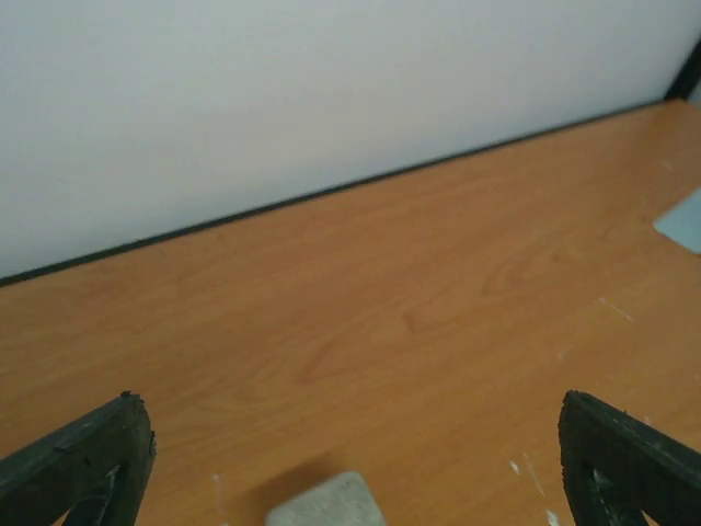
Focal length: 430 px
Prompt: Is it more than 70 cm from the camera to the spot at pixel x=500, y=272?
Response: No

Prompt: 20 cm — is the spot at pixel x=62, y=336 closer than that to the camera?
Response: No

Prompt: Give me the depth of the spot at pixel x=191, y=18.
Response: About 35.0 cm

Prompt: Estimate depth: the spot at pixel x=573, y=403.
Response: About 8.8 cm

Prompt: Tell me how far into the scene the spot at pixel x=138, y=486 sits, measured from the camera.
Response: About 9.0 cm

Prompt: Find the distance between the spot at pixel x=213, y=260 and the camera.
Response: About 43.6 cm

